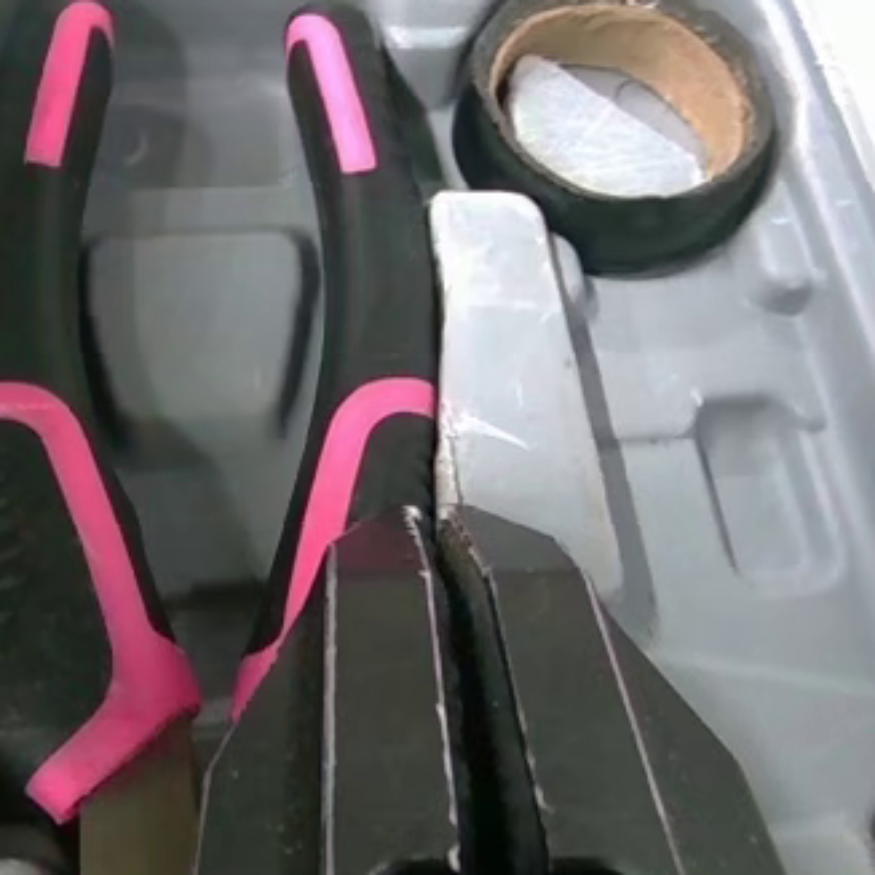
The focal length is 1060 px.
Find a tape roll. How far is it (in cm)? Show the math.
Location: (627, 228)
Edges: (487, 20), (747, 213)
Size in pixels = sqrt((747 - 487)^2 + (213 - 20)^2) = 324 px
True size ≈ 3.9 cm
Distance = focal length * true size / size in pixels = 1060 * 3.9 / 324 = 12.8 cm
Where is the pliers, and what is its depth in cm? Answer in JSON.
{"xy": [46, 456], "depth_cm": 10.2}
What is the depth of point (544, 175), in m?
0.123
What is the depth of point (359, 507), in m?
0.106
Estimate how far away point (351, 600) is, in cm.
7.3
